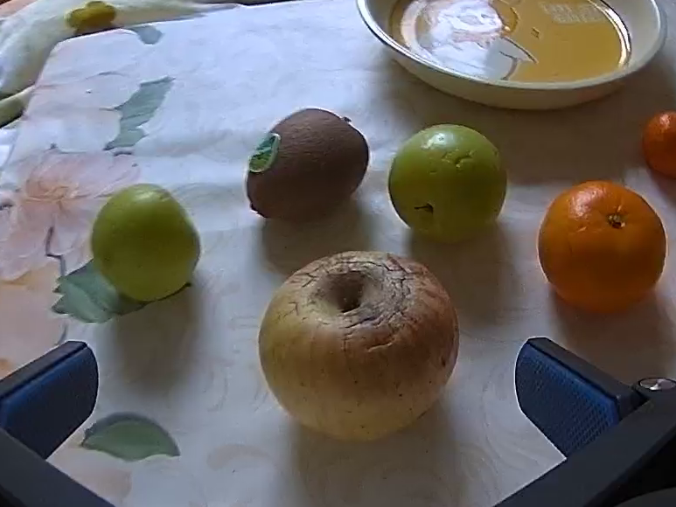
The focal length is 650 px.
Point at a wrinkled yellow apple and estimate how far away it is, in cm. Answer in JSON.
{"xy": [358, 343], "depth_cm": 20.3}
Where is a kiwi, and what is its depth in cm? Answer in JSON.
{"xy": [306, 164], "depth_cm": 29.7}
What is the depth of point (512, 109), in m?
0.355
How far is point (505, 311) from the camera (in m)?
0.270
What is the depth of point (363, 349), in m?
0.203
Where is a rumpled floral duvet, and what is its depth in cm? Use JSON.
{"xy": [0, 7], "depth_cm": 83.9}
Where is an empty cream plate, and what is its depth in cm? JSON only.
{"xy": [647, 7], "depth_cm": 36.6}
